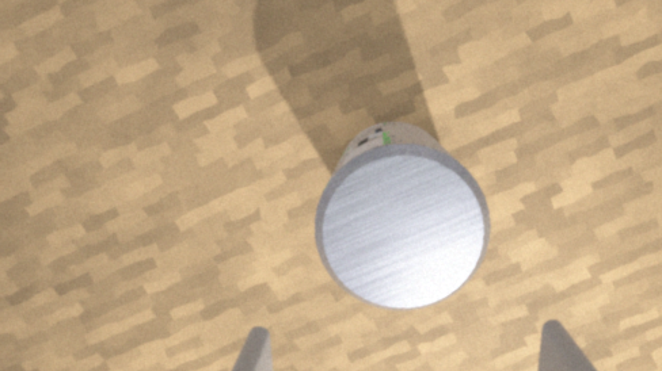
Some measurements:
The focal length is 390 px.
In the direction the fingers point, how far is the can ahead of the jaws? 5.5 centimeters
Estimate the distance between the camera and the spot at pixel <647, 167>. 26.7 centimeters
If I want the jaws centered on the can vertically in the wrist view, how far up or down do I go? up: 1.8 centimeters
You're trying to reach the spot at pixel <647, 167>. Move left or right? right
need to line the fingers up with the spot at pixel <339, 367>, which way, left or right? left
